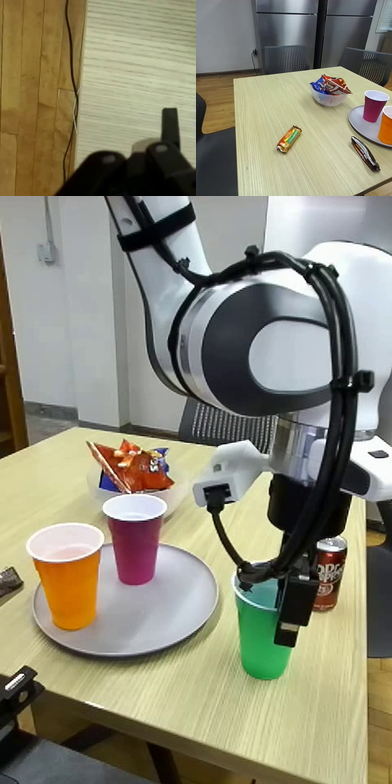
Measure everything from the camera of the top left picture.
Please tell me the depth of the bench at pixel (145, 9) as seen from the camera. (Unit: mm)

235 mm

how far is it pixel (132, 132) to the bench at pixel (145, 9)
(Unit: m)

0.094 m

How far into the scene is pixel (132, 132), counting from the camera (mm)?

267 mm

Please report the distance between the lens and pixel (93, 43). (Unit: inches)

9.9 in

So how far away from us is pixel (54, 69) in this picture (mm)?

1062 mm

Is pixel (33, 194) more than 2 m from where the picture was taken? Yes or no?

no

